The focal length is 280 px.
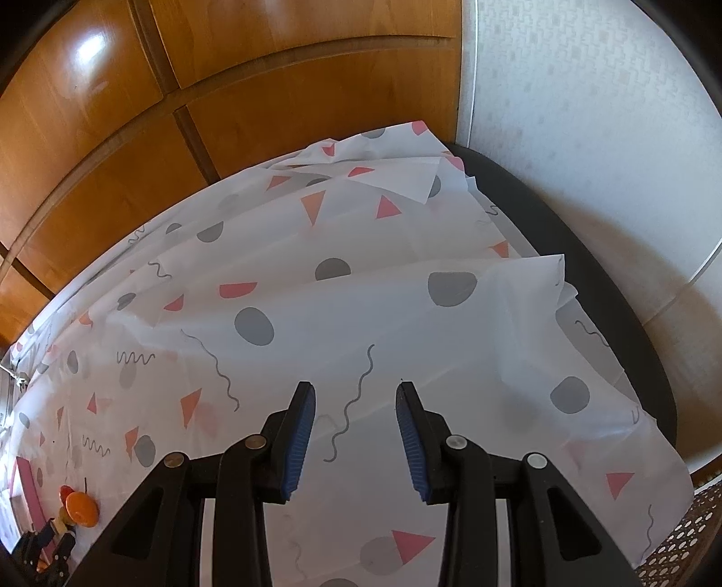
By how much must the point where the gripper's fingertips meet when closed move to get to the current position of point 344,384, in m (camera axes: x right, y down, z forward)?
(-0.009, 0.010, 0.056)

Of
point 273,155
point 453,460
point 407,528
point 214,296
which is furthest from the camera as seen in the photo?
point 273,155

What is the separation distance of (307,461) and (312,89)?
0.38 metres

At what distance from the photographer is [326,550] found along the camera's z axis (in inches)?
5.24

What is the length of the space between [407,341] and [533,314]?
0.283 ft

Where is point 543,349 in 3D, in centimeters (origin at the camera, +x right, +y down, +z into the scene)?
(12.3, 2.2, 15.0)

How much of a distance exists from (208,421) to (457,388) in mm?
187

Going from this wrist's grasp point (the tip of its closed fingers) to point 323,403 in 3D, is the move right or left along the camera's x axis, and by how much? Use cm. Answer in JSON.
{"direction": "left", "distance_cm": 2.3}

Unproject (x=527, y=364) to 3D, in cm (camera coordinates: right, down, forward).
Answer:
(11.2, 3.1, 15.3)

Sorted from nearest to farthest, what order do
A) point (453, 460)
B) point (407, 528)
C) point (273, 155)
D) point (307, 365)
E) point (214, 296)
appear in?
point (453, 460)
point (407, 528)
point (307, 365)
point (214, 296)
point (273, 155)

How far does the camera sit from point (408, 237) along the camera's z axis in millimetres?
244

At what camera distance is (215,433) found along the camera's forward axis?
178mm

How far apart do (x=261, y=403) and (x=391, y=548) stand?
136mm

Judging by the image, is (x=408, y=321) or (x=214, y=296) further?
(x=214, y=296)

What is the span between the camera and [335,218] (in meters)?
0.25

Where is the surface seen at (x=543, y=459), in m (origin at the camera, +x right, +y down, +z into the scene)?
(0.057, 0.044, 0.062)

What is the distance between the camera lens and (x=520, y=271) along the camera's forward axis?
0.15m

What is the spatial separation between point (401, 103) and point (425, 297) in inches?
12.74

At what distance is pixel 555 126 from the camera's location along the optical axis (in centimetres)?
20.9

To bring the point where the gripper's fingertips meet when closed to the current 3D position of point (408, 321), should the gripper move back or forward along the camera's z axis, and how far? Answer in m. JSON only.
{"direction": "forward", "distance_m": 0.043}

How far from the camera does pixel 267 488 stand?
0.06 metres

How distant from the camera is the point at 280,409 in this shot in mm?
183

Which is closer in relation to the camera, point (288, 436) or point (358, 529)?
point (288, 436)

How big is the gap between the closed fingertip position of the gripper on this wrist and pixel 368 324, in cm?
5.8

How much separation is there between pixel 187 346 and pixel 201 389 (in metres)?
0.04

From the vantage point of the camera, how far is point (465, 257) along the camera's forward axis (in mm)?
234

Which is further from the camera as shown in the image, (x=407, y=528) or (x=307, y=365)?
(x=307, y=365)
